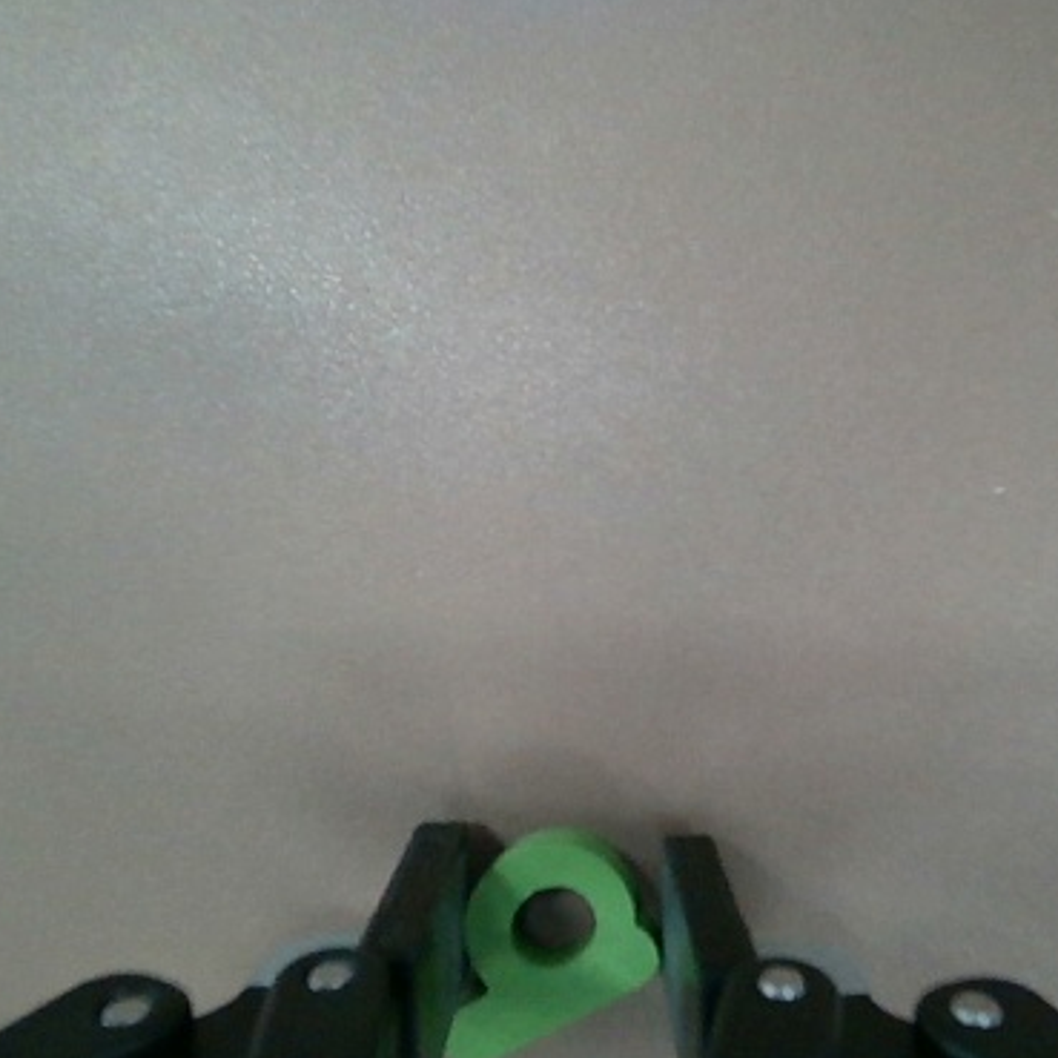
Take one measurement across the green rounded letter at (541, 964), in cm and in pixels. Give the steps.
True span ≈ 2.4 cm
Opposite edges: (492, 863), (570, 1023)
Span in the image = √((570 - 492)² + (1023 - 863)²) = 178 px
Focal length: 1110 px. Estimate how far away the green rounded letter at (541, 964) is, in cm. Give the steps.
Distance = focal length · true span / span in the image = 1110 · 2.4 / 178 = 15.0 cm
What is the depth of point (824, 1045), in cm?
10.8
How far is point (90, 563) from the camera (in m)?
0.162
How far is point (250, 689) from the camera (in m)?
0.161
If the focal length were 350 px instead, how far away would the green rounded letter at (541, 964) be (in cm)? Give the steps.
Distance = focal length · true span / span in the image = 350 · 2.4 / 178 = 4.7 cm
